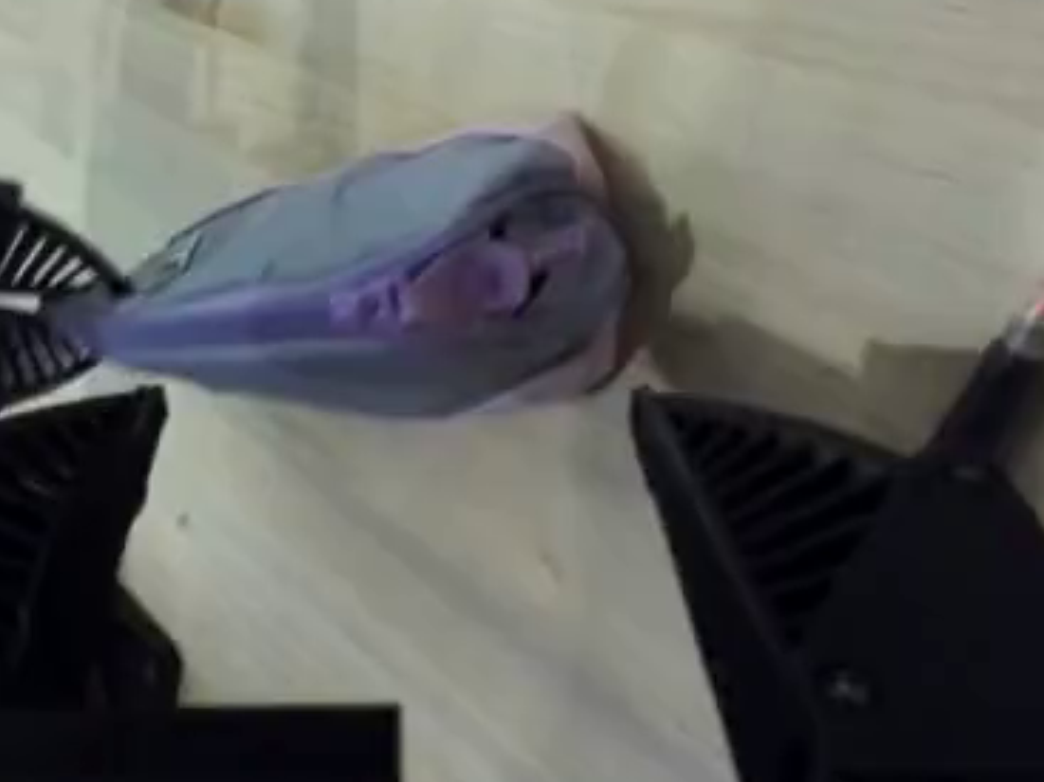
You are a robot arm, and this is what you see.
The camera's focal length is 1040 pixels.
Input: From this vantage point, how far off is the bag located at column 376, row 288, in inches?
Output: 9.8
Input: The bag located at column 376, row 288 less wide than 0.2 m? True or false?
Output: True
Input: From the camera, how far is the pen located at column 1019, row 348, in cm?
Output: 22.5
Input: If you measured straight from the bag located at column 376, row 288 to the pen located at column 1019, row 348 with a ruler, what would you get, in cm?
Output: 14.2
